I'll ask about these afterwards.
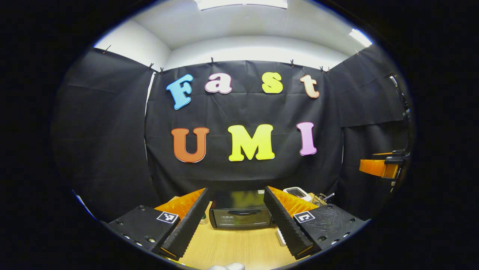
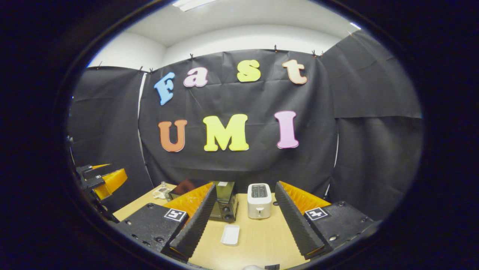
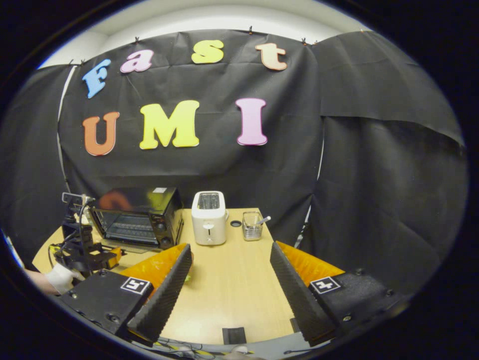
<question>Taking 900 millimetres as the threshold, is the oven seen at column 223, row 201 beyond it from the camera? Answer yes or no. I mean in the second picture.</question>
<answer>no</answer>
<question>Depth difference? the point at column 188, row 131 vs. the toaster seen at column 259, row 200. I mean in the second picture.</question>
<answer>418 millimetres behind.</answer>
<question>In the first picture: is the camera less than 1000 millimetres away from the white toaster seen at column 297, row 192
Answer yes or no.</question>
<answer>yes</answer>
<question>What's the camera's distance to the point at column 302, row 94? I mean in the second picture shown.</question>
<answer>The camera is 808 millimetres from the point at column 302, row 94.</answer>
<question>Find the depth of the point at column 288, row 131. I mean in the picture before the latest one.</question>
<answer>839 millimetres or so.</answer>
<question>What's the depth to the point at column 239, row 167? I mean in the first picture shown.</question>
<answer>The point at column 239, row 167 sits about 846 millimetres away.</answer>
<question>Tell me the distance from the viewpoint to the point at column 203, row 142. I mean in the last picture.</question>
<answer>Somewhere near 843 millimetres.</answer>
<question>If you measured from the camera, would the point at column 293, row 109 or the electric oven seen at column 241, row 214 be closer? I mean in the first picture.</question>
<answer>The electric oven seen at column 241, row 214 is nearer the lens.</answer>
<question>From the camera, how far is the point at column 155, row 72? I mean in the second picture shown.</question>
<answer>About 880 millimetres from the camera.</answer>
